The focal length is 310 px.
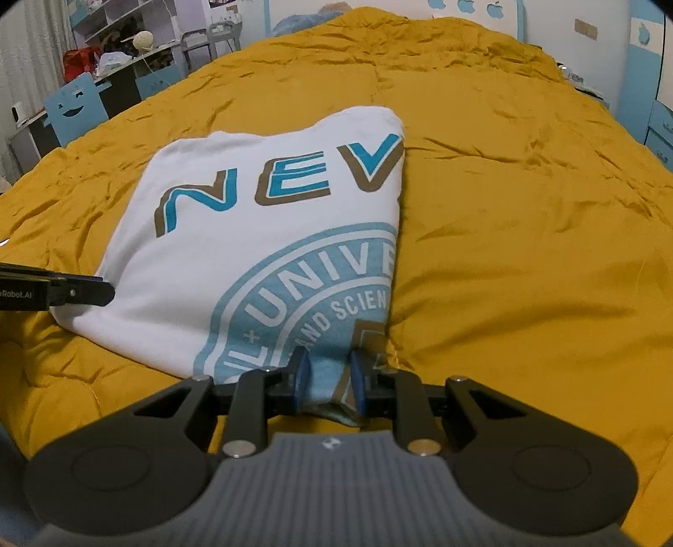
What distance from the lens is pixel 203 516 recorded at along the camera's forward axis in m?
0.038

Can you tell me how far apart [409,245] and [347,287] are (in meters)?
0.057

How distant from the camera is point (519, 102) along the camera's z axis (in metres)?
0.461

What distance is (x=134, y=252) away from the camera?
19.6 cm

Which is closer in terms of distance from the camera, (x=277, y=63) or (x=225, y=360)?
(x=225, y=360)

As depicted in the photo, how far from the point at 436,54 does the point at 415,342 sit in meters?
1.070

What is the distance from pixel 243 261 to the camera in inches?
6.37

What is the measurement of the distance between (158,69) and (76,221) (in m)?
1.973

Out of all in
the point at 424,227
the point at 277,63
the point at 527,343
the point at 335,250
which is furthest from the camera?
the point at 277,63

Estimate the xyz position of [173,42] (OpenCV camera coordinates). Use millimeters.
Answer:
(-980, -1498, 1323)

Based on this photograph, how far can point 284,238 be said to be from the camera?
0.158m

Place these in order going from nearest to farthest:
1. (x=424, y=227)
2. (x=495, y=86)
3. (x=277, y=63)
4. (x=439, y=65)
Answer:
(x=424, y=227)
(x=495, y=86)
(x=439, y=65)
(x=277, y=63)

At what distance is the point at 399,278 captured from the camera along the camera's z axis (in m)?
0.170

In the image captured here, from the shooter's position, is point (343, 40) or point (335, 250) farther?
point (343, 40)

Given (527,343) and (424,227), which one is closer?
(527,343)

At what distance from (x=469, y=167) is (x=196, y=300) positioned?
0.277 meters

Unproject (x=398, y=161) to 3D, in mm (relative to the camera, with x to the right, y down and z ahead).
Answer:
(51, -92, 221)

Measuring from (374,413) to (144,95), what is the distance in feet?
7.935

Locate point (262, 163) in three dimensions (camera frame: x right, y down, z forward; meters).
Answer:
(-0.057, -0.100, 0.243)

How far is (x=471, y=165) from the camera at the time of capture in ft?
0.935

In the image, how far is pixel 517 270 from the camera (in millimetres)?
162

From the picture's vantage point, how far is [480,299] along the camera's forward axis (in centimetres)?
14.9

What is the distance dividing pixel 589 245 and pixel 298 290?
20.7 cm
